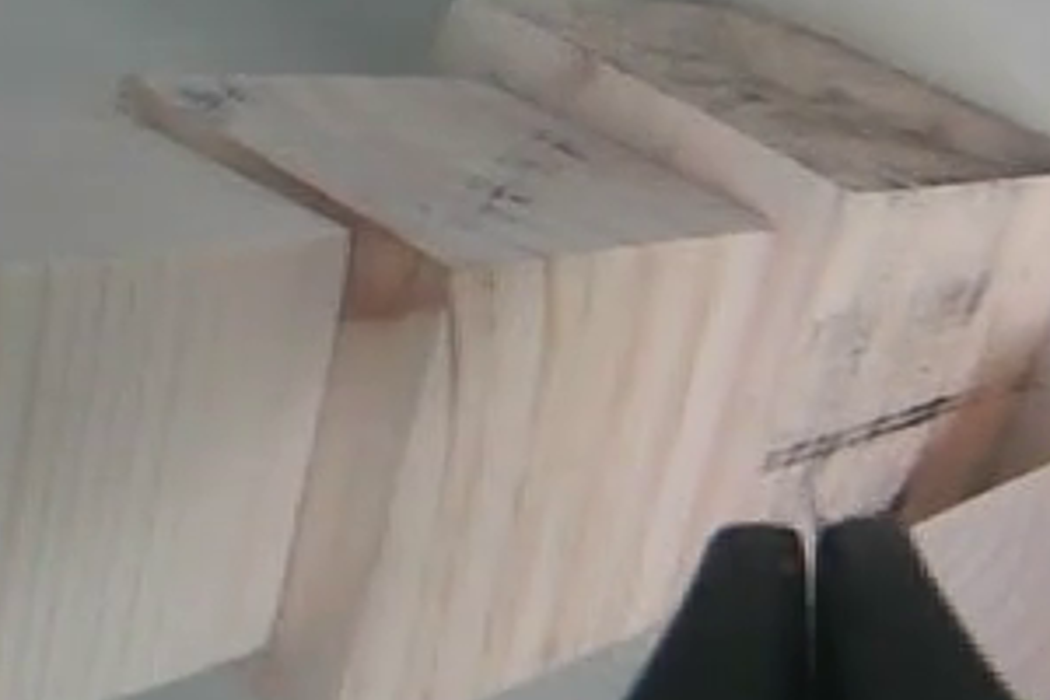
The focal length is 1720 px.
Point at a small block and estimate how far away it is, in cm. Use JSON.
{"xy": [533, 362], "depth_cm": 19.3}
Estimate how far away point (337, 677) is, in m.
0.189
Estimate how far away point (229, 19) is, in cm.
40.7
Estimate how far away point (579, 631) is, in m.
0.223
